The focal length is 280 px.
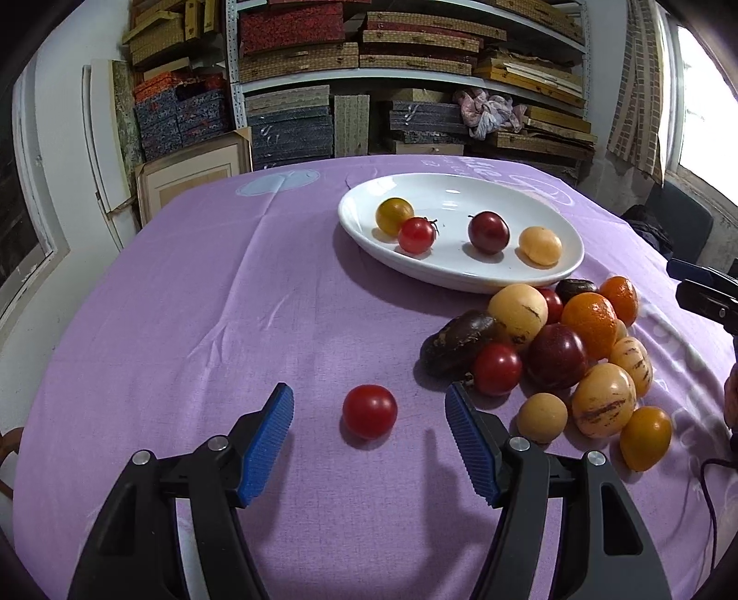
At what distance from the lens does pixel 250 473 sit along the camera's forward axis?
6.6cm

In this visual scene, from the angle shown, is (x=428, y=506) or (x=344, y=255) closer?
(x=428, y=506)

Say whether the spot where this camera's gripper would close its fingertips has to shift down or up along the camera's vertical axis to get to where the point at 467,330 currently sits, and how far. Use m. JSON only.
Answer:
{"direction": "up", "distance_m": 0.026}

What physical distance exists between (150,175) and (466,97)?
5.277ft

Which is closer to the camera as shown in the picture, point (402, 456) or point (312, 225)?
point (402, 456)

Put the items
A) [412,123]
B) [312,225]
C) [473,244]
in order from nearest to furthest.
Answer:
[473,244] → [312,225] → [412,123]

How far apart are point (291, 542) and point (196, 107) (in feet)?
5.26

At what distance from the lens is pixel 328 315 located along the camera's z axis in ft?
0.68

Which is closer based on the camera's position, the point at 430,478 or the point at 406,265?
the point at 430,478

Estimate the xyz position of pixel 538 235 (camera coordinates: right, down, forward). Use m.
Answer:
(0.157, -0.074, 0.224)

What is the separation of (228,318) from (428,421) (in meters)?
0.17

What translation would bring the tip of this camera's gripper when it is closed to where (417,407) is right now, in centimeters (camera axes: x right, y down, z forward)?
(2.7, 1.7, 2.1)

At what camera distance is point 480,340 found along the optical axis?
0.14 m

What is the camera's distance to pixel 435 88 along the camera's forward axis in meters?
1.08

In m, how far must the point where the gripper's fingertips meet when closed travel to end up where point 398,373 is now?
0.04

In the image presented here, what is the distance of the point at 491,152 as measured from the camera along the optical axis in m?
1.17

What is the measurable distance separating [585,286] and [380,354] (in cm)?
16.9

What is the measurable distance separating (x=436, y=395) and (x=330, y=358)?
69mm

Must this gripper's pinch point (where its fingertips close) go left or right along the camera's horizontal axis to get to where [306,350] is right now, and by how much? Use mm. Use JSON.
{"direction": "left", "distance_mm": 42}

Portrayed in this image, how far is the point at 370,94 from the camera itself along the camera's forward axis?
1.12 m

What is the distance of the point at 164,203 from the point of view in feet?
3.42

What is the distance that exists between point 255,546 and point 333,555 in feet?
0.12

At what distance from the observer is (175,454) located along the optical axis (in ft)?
0.41

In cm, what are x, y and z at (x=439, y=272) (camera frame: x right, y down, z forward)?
(4.6, -2.8, 18.3)

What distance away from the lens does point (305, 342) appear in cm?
18.9

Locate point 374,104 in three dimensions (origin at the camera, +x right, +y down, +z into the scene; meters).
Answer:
(0.024, -1.066, 1.156)

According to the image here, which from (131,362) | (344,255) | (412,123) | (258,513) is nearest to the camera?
(258,513)
